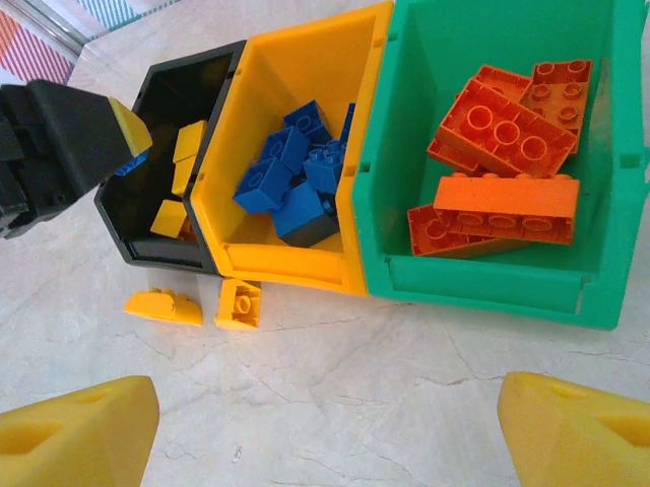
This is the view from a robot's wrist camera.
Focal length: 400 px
Does the direction the gripper faces take it within 0.6 inches of the blue brick seen at (287, 144)? Answer yes or no.
=> no
Does the direction the gripper faces take it within 2 inches of the yellow bin seen at (326, 61)? Answer yes or no.
=> no
Does the direction the gripper faces take it within 0.7 inches of the blue lego seen at (265, 185)? Answer yes or no.
=> no
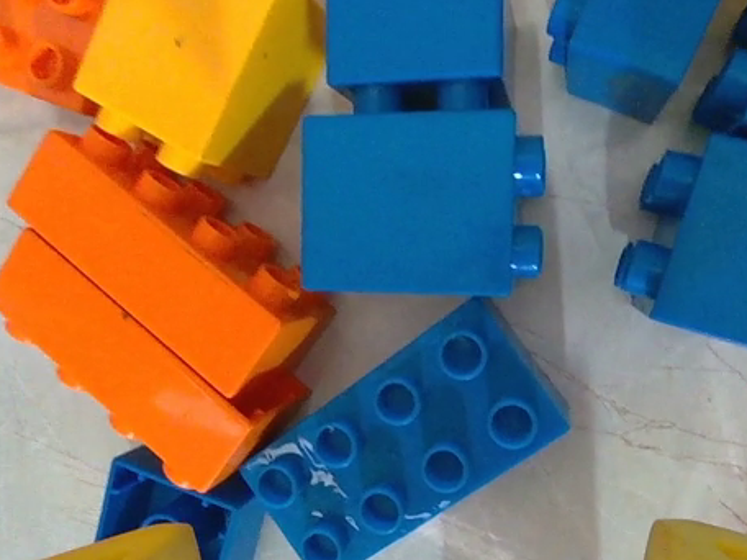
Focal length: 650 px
Does the direction the gripper faces take it within 1.2 inches of the blue lego seen at (626, 28)? Answer yes or no.
=> no
